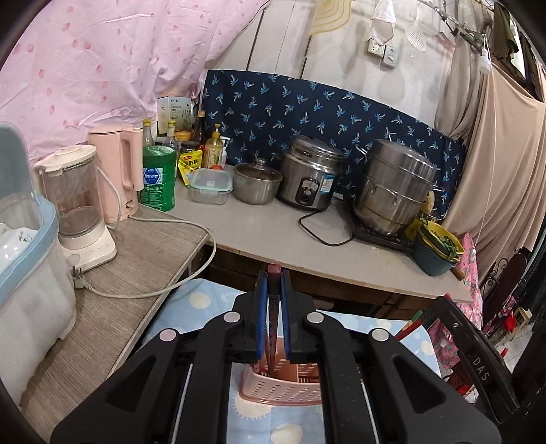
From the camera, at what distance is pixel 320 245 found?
636mm

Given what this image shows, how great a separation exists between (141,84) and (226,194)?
1.673ft

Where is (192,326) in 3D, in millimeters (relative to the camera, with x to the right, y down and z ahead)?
(-157, 203, 348)

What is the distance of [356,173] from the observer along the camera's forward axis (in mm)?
977

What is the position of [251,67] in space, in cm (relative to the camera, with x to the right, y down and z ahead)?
(-11.7, -80.3, 87.4)

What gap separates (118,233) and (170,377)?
1.671 feet

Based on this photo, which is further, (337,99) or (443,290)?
(337,99)

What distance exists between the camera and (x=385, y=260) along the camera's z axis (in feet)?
2.131

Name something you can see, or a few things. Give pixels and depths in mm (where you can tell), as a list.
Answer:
- grey counter [273, 235]: 626 mm
- rice cooker [309, 180]: 735 mm
- dish bin [27, 273]
- dark brown chopstick [273, 307]
- pink perforated utensil holder [280, 396]: 226 mm

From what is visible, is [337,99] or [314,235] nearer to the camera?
[314,235]

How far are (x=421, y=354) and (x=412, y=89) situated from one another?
1.199m

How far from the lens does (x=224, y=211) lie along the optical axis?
67.6cm

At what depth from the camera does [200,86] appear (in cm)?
85.5

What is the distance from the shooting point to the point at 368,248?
69.0 cm

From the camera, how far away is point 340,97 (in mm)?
800

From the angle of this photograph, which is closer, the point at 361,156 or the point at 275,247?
the point at 275,247

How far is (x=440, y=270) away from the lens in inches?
23.44

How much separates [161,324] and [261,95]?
970mm
